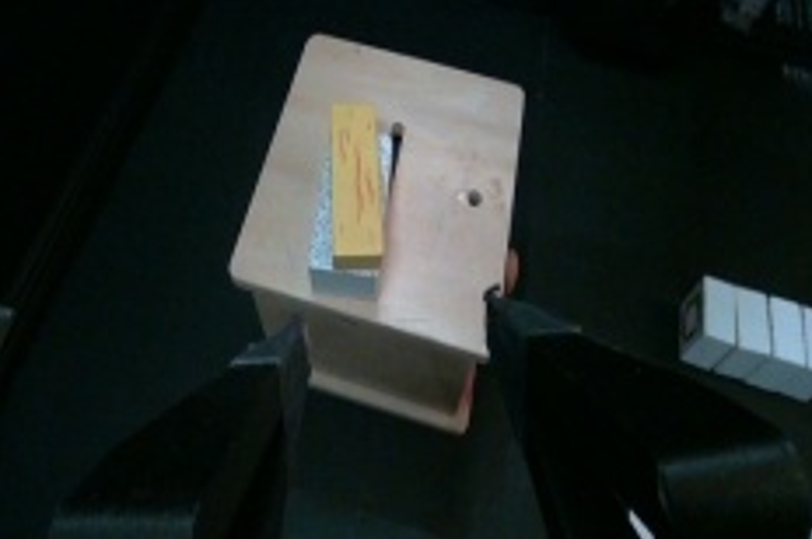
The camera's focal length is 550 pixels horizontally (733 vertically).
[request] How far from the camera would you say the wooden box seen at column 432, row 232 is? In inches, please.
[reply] The wooden box seen at column 432, row 232 has a depth from the camera of 12.4 inches.
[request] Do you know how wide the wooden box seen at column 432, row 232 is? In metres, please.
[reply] The real-world width of the wooden box seen at column 432, row 232 is close to 0.146 metres.
